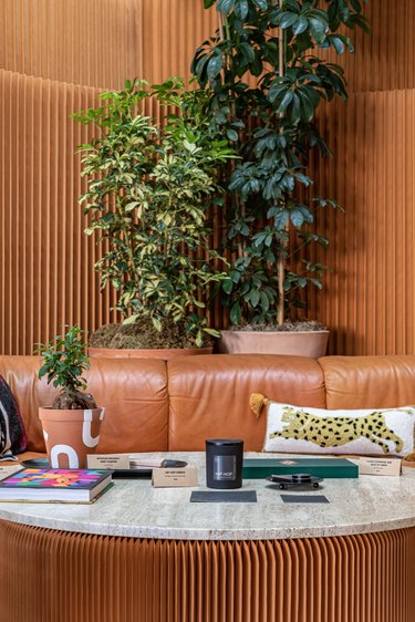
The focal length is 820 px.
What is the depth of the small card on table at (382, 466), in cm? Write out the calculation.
Endpoints: (358, 466), (401, 467)
True size ≈ 11.0 cm
Apparent size = √((401 - 358)² + (467 - 466)²) = 43 px
Distance from the camera = focal length × true size / apparent size = 820 × 11.0 / 43 = 209.8 cm
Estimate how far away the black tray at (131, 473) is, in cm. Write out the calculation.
Endpoints: (22, 464), (185, 465)
True size ≈ 39.2 cm
Apparent size = √((185 - 22)² + (465 - 464)²) = 163 px
Distance from the camera = focal length × true size / apparent size = 820 × 39.2 / 163 = 197.2 cm
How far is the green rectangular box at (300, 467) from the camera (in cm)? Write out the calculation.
Endpoints: (242, 468), (358, 467)
True size ≈ 27.8 cm
Apparent size = √((358 - 242)² + (468 - 467)²) = 116 px
Distance from the camera = focal length × true size / apparent size = 820 × 27.8 / 116 = 196.5 cm
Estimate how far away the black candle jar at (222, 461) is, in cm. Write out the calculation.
Endpoints: (224, 439), (224, 489)
True size ≈ 11.2 cm
Apparent size = 489 - 439 = 50 px
Distance from the camera = focal length × true size / apparent size = 820 × 11.2 / 50 = 183.7 cm
